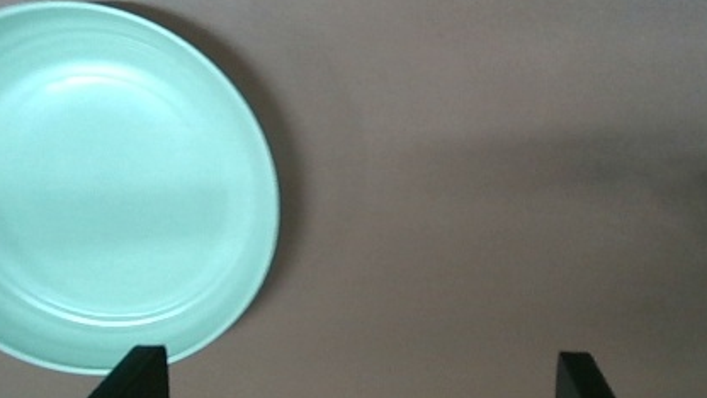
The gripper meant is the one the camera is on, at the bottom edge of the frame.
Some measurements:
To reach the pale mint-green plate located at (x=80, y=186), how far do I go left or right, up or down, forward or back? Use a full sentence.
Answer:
Along the gripper's own axes, the pale mint-green plate located at (x=80, y=186) is offset from the fingertips by 6.5 inches left, 0.8 inches up and 7.5 inches forward.
